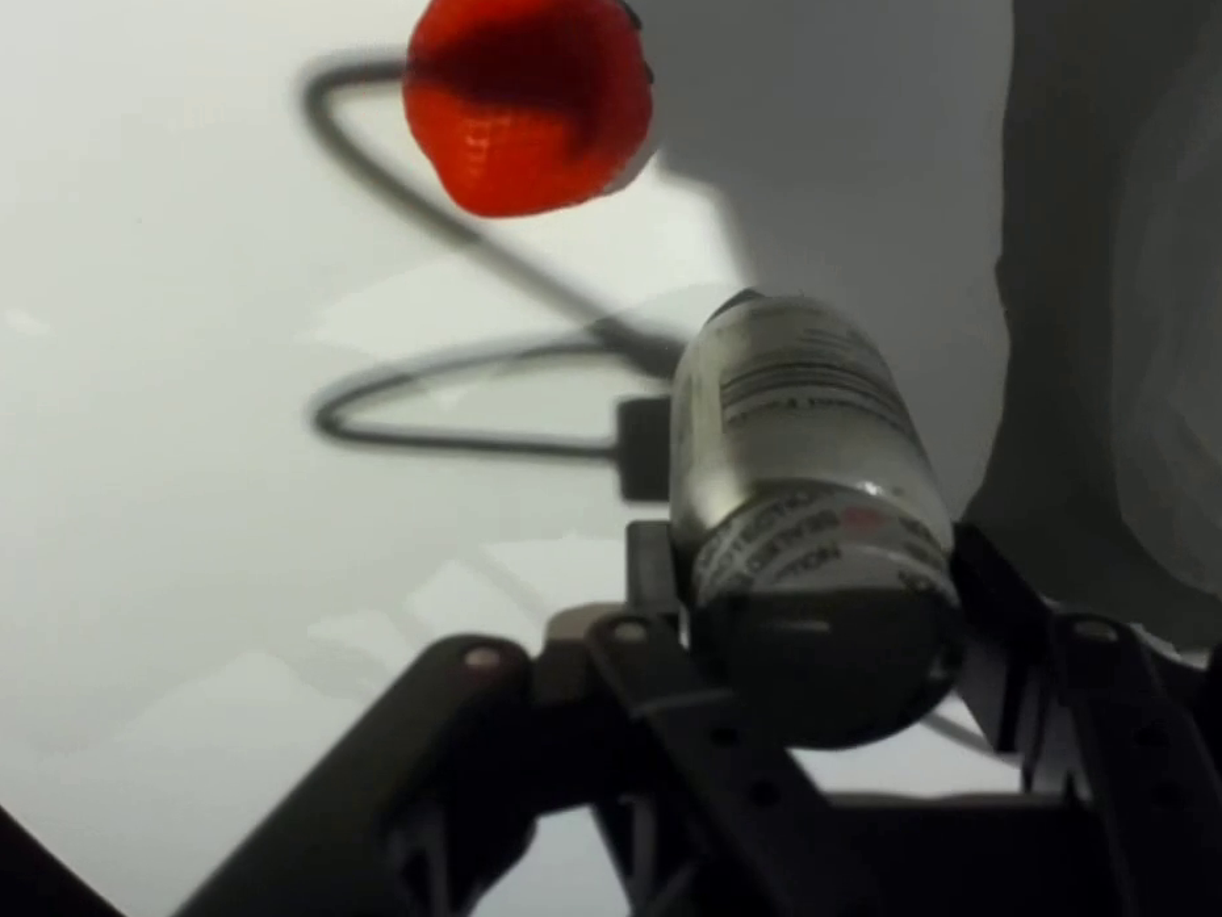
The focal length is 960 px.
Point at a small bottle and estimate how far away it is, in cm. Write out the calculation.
Position in the image: (810, 507)
Opposite edges: (674, 540), (939, 494)
Size in the image = √((939 − 674)² + (540 − 494)²) = 269 px
Real size ≈ 3.9 cm
Distance from the camera = focal length × real size / size in the image = 960 × 3.9 / 269 = 13.9 cm
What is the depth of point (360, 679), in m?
0.29
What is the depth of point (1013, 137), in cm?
19.9
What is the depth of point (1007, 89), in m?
0.20
